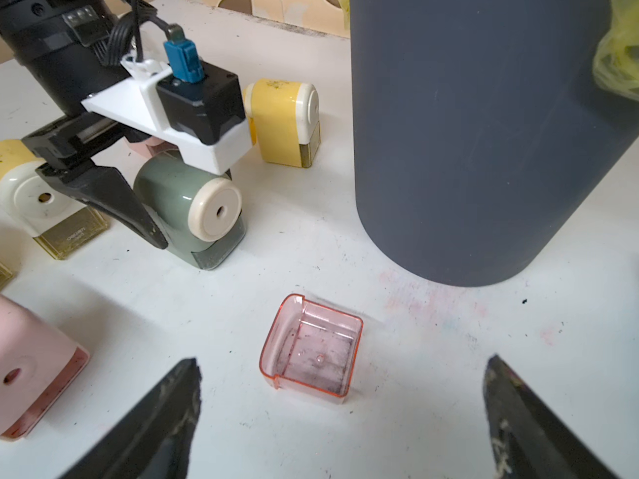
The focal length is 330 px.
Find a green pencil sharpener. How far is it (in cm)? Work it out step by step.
Location: (189, 205)
Opposite edges: (149, 160), (232, 251)
Size in the image = √((232 − 149)² + (251 − 160)²) = 123 px
Physical size ≈ 9.8 cm
Depth = focal length × physical size ÷ size in the image = 330 × 9.8 ÷ 123 = 26.3 cm
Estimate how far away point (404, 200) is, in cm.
24.0
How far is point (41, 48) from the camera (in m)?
0.186
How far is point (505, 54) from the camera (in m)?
0.144
